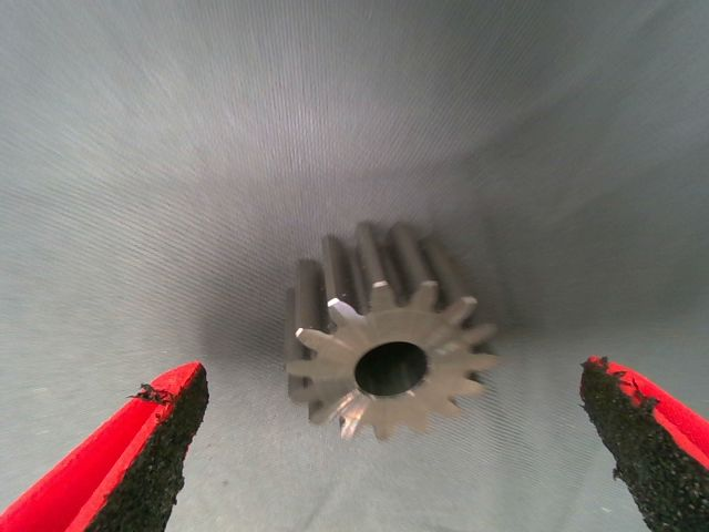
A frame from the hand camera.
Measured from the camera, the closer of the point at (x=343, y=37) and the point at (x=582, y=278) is the point at (x=343, y=37).
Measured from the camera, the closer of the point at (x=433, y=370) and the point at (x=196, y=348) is the point at (x=433, y=370).
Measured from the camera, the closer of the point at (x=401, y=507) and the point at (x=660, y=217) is the point at (x=660, y=217).
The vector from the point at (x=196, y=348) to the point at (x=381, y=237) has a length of 2.2 inches.
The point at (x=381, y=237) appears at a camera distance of 3.8 inches.
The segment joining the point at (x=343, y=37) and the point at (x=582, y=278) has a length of 3.2 inches.
